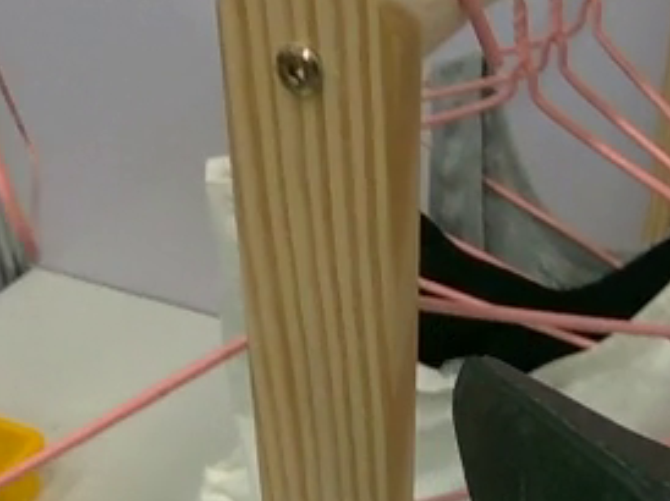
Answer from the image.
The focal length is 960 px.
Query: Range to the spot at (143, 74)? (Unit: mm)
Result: 986 millimetres
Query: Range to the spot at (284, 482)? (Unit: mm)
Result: 294 millimetres
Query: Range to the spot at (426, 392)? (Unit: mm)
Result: 518 millimetres
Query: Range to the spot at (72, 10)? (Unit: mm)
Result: 989 millimetres
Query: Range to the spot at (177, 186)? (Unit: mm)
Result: 1047 millimetres
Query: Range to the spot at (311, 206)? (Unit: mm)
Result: 236 millimetres
